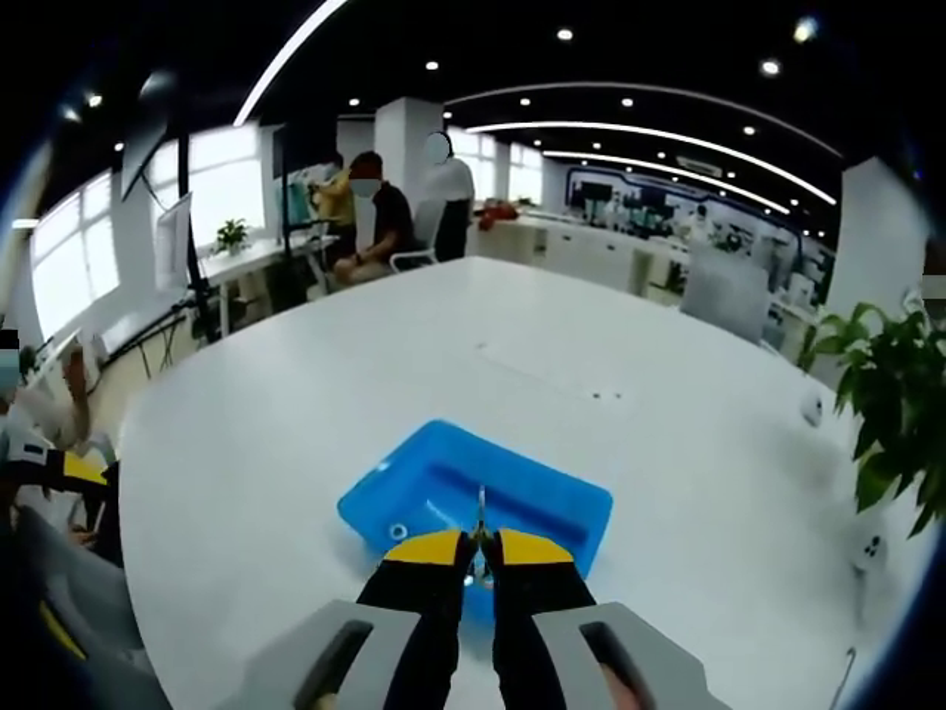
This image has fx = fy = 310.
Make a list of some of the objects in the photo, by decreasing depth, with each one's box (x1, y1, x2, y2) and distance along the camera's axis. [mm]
computer monitor: [581, 182, 613, 203]; 4368 mm
computer monitor: [640, 186, 665, 207]; 4057 mm
white desk: [470, 214, 690, 296]; 3045 mm
green potted plant: [216, 219, 247, 256]; 1980 mm
office chair: [389, 200, 445, 274]; 1907 mm
white desk: [201, 237, 334, 337]; 1414 mm
blue plastic tray: [337, 420, 613, 624]; 269 mm

